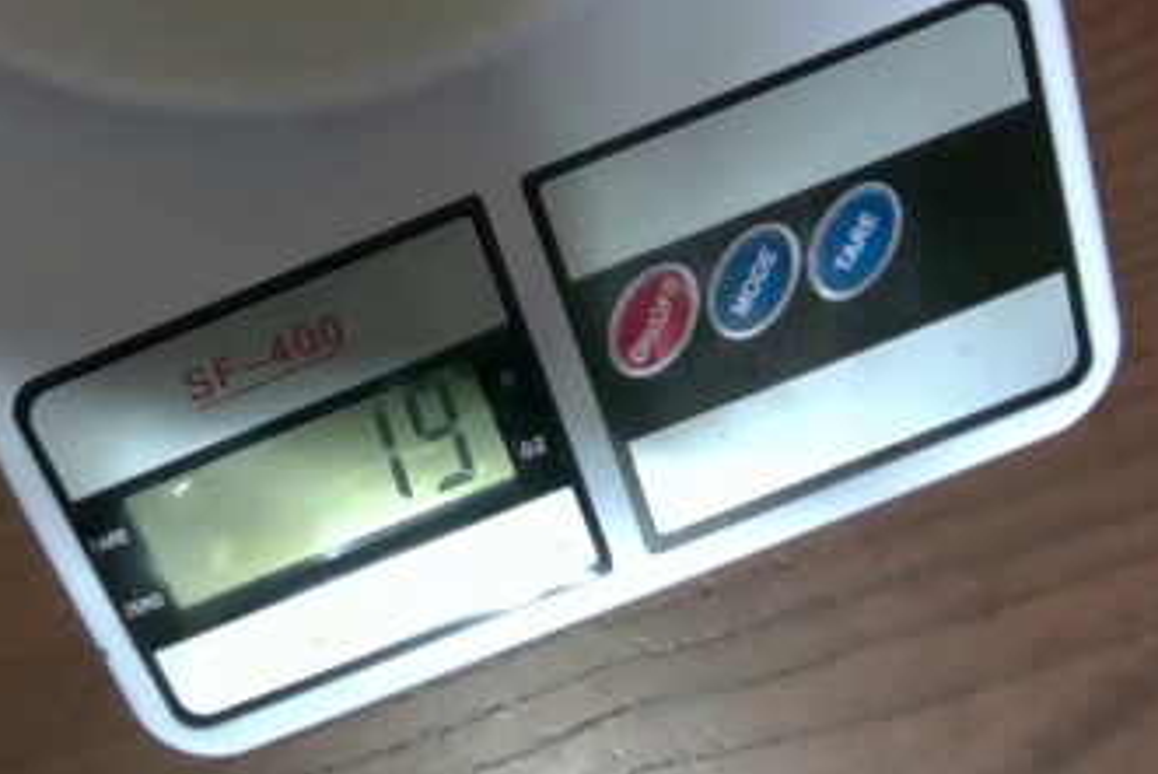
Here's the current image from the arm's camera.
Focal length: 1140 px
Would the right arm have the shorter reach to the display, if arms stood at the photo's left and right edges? no
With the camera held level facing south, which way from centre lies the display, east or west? east
